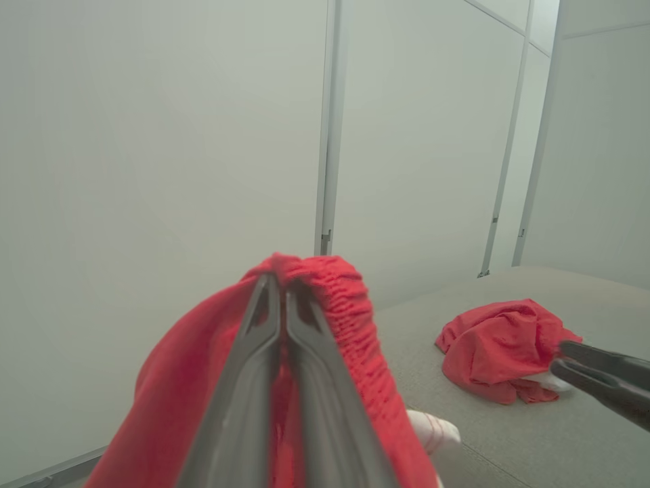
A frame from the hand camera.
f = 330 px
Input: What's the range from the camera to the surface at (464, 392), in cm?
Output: 50.8 centimetres from the camera.
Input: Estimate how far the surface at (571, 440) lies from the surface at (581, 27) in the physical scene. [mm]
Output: Straight line: 1489 millimetres.
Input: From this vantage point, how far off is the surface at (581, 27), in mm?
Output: Roughly 1282 millimetres from the viewpoint.
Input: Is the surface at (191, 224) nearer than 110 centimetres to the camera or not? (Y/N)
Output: Y
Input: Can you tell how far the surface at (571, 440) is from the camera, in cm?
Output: 42.8 centimetres, roughly.
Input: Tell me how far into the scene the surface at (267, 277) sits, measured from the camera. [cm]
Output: Maybe 9.2 centimetres.
